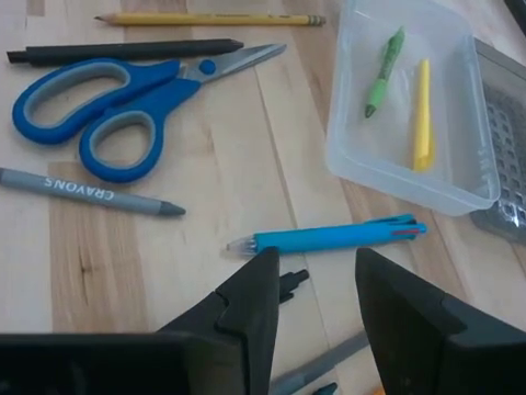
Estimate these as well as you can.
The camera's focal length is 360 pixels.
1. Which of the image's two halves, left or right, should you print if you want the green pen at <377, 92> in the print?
right
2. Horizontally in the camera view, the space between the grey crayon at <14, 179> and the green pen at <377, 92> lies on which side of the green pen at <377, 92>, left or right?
left
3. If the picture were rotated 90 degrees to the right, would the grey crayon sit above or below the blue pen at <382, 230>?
above
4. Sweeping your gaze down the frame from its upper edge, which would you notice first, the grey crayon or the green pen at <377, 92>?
the green pen
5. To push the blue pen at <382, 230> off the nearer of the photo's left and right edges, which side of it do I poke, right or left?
left
